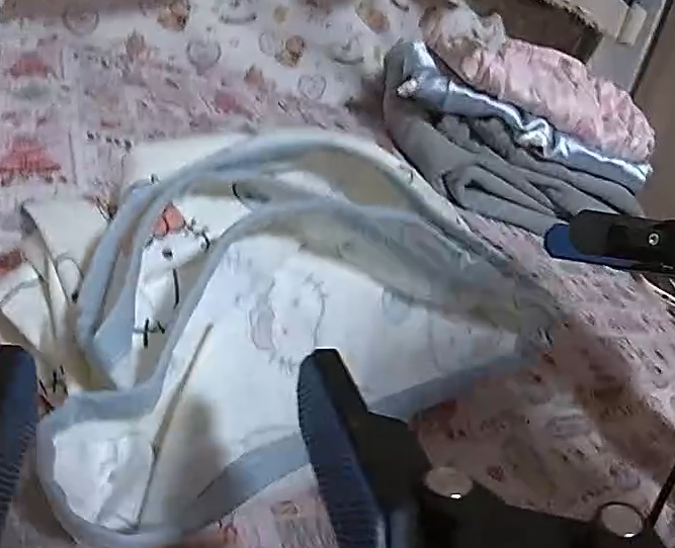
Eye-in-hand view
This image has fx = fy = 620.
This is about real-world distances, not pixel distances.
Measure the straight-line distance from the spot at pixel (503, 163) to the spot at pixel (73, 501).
Around 51.9 cm, point to point.

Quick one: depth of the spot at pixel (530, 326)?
Looks like 28.6 cm.

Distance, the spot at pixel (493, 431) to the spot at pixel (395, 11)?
Best guess: 49.7 cm.

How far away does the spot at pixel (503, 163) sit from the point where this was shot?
It's about 56.9 cm away.

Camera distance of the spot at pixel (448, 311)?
Roughly 26.1 cm.

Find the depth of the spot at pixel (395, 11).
About 64.2 cm from the camera.

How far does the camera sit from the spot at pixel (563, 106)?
That's 55.2 cm.

